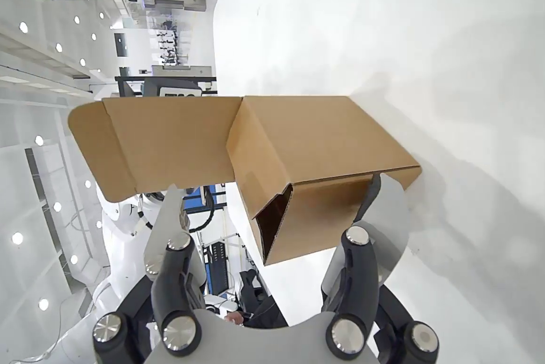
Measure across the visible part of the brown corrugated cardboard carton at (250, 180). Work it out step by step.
Real size ≈ 20.0 cm
Edge pixels: (97, 180), (413, 180)
Size in pixels = 413 - 97 = 316 px
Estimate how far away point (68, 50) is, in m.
3.923
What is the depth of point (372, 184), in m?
0.103
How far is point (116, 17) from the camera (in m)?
4.088
